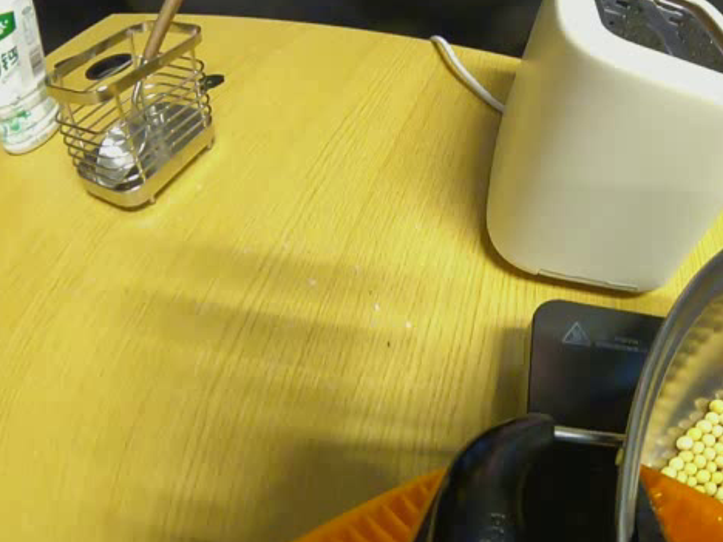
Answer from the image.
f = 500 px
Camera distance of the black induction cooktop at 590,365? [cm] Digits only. 18.8
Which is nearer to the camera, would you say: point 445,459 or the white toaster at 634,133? white toaster at 634,133
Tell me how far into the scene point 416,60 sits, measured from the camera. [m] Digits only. 0.468
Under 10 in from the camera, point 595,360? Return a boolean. True
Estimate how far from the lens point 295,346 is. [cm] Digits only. 26.4
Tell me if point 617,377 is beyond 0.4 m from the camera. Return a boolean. False
